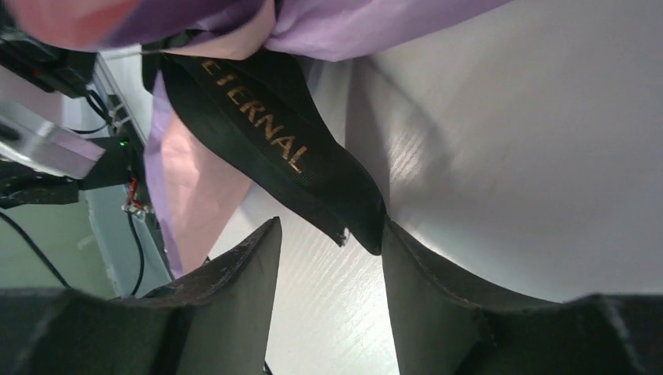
I need to know which is nearer the camera, the spot at pixel <548, 80> or the spot at pixel <259, 108>. Tell me briefly.
It's the spot at pixel <548, 80>.
Give the depth of the paper at pixel <375, 23> relative to the camera. In millimeters, please. Tell me briefly.
Maybe 114 mm.
Is the spot at pixel <177, 195> set back farther from the camera than the spot at pixel <455, 152>? True or false?
True
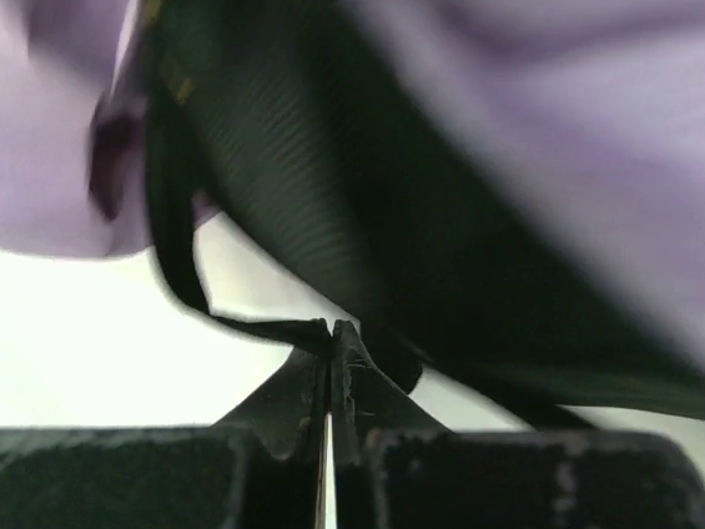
I need to know which is nearer the camera, the spot at pixel <80, 384> or the spot at pixel <216, 332>. Tell me briefly.
It's the spot at pixel <216, 332>.
Give the depth of the spot at pixel <72, 386> relative to the camera. In millimeters, please. Tell me briefly.
Maybe 373 mm.
Is the spot at pixel <131, 411> set back farther from the camera than the spot at pixel <165, 477>? True or false?
True
